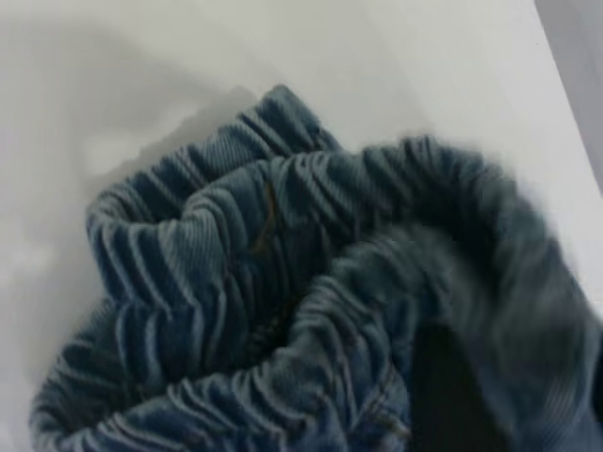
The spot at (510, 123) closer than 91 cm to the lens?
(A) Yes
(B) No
(A)
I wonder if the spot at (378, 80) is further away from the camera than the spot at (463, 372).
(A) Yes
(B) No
(A)
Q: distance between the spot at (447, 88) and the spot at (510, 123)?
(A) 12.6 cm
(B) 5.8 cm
(B)
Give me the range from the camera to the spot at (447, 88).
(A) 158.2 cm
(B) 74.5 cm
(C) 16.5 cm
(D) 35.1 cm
(D)
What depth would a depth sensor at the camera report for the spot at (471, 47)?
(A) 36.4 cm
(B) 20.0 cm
(A)
